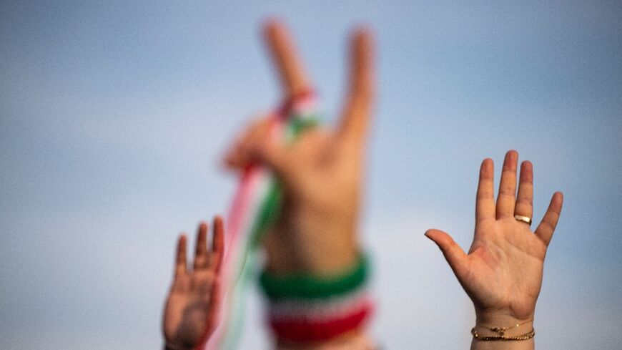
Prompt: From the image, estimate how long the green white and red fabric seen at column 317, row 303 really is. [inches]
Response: Approximately 3 inches.

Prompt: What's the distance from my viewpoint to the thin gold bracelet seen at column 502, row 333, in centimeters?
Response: About 104 centimeters from the camera.

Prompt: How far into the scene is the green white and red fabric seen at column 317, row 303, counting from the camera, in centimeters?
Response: Approximately 69 centimeters.

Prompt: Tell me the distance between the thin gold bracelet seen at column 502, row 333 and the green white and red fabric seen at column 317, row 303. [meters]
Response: approx 0.41 meters

